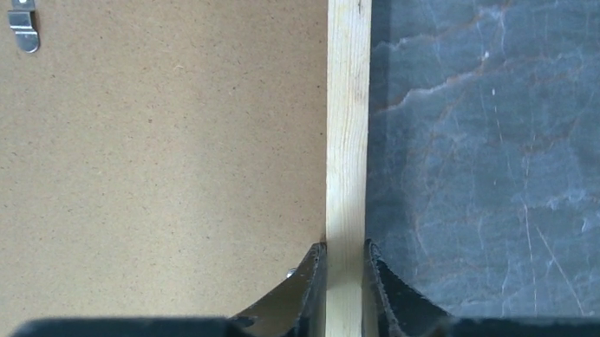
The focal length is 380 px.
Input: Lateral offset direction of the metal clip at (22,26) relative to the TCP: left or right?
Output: Left
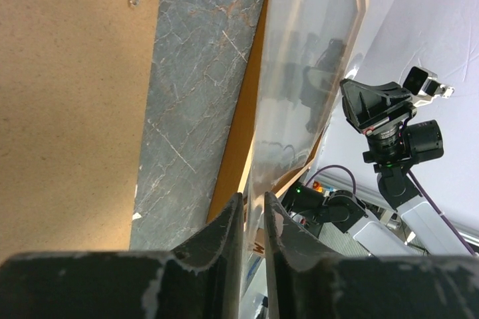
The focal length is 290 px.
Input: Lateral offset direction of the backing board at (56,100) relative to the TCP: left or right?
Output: Left
